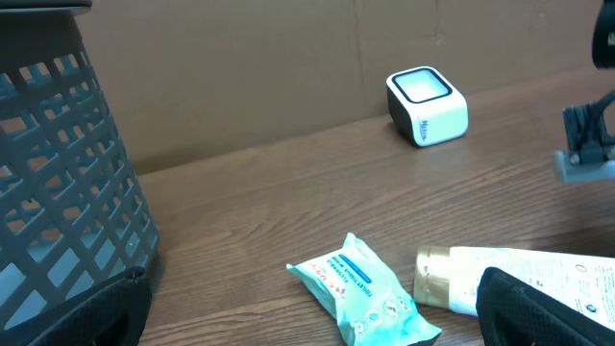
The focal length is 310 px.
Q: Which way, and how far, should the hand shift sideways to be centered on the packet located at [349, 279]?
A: That's 3.4 cm to the right.
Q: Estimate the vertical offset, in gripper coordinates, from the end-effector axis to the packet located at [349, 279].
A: The up/down move of the end effector in its own frame that lines it up with the packet located at [349, 279] is 12.1 cm down.
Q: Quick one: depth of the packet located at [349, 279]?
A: I'd estimate 26.0 cm.
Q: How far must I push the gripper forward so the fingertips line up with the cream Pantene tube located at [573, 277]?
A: About 8.4 cm.
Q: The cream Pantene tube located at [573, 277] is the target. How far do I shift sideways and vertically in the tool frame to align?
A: It's 17.6 cm to the right and 8.0 cm down in the gripper's frame.
